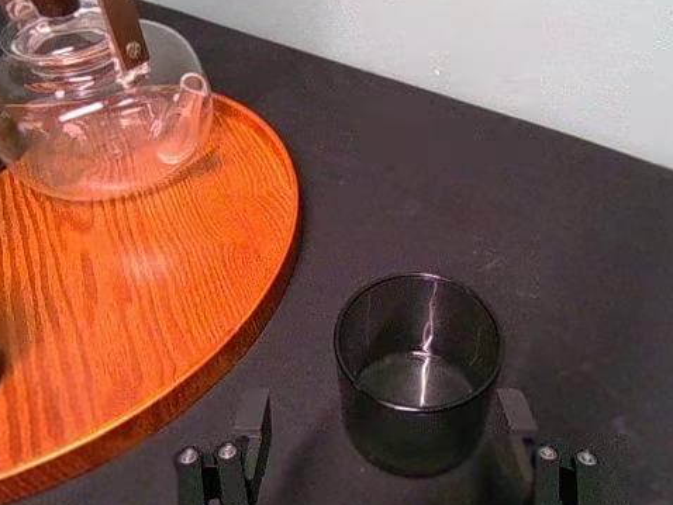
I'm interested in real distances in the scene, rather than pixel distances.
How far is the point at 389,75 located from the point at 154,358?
0.310 metres

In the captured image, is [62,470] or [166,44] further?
[166,44]

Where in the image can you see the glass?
[418, 363]

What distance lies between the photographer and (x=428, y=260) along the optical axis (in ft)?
1.038

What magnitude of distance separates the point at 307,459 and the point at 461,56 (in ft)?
1.026

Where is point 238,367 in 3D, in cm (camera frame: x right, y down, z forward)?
(-4.8, 5.7, 27.7)

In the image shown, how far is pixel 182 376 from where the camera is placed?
10.00 inches

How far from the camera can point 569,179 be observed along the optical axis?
35.6 centimetres

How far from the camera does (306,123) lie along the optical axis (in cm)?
42.5

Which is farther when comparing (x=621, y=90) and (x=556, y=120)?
(x=556, y=120)

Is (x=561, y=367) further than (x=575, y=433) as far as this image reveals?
Yes

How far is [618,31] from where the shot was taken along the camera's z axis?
0.330m

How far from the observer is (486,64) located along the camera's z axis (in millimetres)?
404

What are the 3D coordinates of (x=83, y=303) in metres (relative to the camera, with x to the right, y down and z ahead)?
(-0.138, 0.028, 0.311)

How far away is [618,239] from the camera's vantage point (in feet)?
1.037

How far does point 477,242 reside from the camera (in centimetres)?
32.3

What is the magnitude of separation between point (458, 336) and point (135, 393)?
15.4cm

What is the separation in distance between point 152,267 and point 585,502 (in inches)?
10.16
